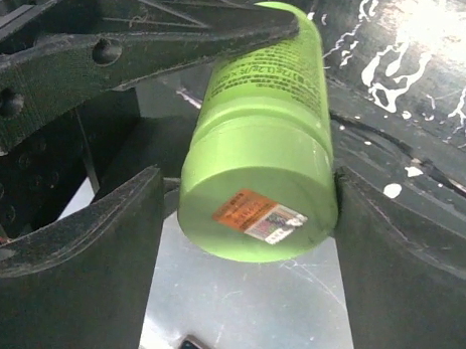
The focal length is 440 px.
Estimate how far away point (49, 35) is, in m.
0.139
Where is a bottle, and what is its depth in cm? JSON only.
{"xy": [259, 200], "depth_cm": 12.8}
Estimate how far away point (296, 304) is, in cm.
52.2
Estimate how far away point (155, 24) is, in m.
0.165
